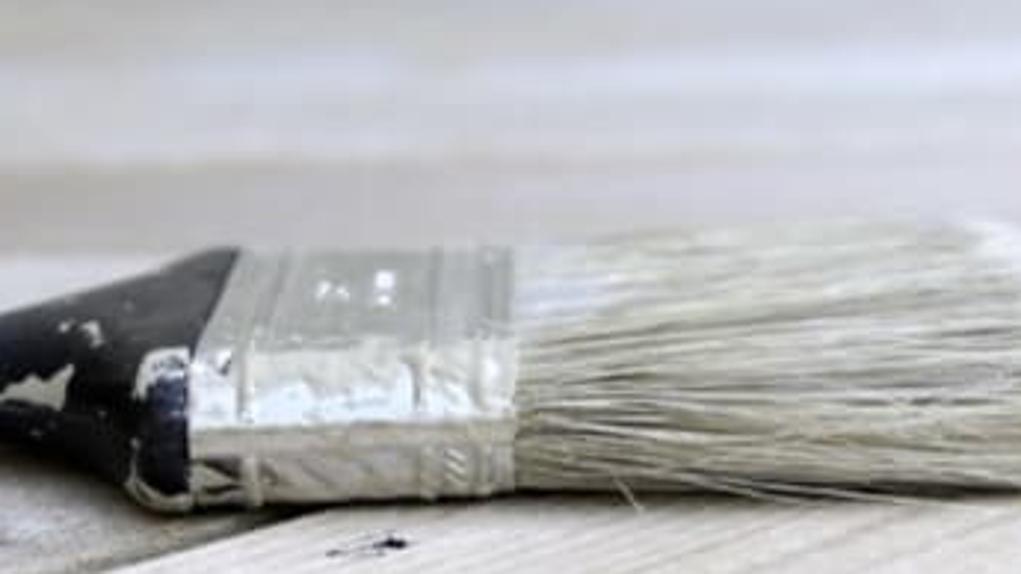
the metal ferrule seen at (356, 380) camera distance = 18.7 inches.
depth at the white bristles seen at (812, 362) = 18.8 inches.
